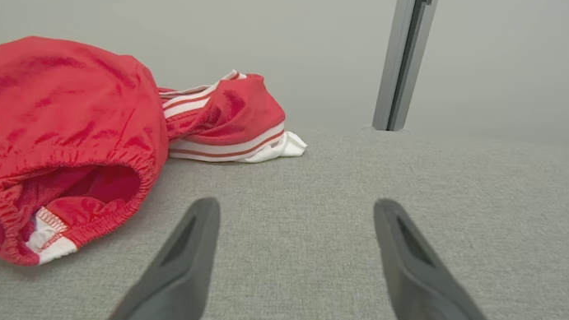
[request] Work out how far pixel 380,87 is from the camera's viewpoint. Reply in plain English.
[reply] Roughly 73.6 centimeters from the viewpoint.
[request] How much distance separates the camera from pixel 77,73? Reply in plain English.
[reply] The camera is 32.9 centimeters from pixel 77,73.
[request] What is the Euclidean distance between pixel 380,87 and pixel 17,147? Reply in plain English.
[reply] Somewhere around 59.7 centimeters.
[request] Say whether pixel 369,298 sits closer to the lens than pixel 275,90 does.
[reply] Yes.
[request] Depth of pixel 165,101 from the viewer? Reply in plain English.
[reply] Its depth is about 35.9 centimeters.
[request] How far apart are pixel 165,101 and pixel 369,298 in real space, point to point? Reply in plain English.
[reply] It's about 24.1 centimeters.
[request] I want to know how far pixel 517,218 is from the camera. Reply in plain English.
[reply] It's about 30.6 centimeters away.
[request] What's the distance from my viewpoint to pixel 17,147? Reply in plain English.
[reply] It's about 27.0 centimeters away.
